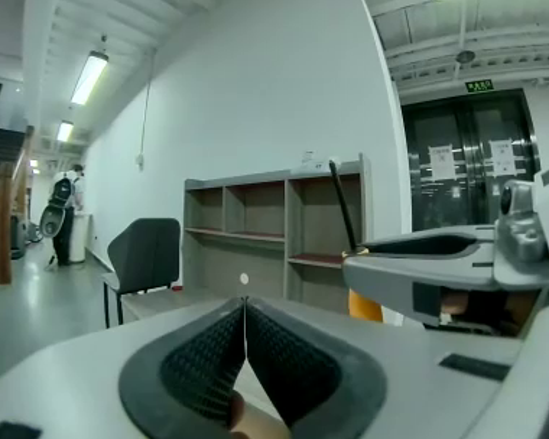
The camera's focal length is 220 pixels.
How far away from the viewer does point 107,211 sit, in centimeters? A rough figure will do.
230
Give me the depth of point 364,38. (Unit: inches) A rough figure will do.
26
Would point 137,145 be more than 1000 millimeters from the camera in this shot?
Yes
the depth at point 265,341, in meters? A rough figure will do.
0.10
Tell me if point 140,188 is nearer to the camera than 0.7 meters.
No
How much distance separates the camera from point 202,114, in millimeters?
1186
